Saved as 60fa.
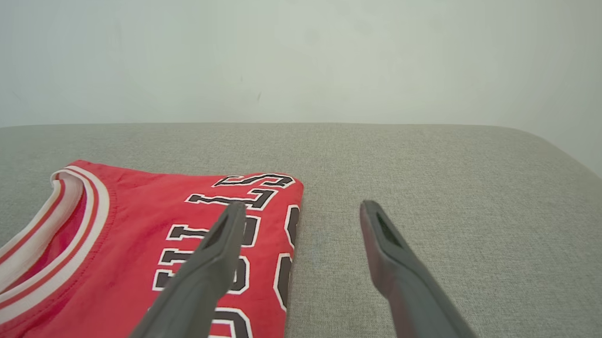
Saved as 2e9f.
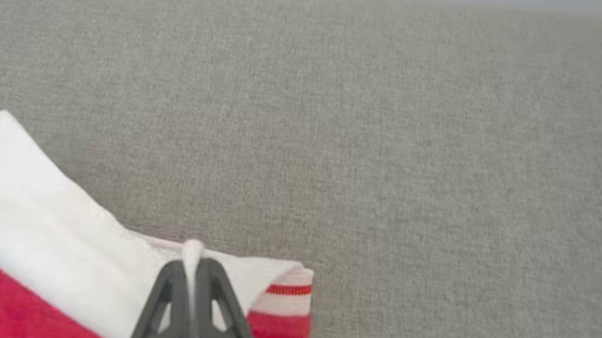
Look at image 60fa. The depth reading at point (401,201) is 10 inches.
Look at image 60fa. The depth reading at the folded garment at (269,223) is 8 inches.
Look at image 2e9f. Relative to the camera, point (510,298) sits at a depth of 8 inches.
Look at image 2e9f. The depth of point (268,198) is 9 inches.
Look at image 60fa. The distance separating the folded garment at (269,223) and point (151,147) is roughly 10 inches.
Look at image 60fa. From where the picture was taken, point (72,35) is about 24 inches away.
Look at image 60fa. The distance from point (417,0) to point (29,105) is 34 inches.
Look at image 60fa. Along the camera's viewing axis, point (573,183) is 12 inches out.
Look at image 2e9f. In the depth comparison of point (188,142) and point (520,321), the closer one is point (520,321).
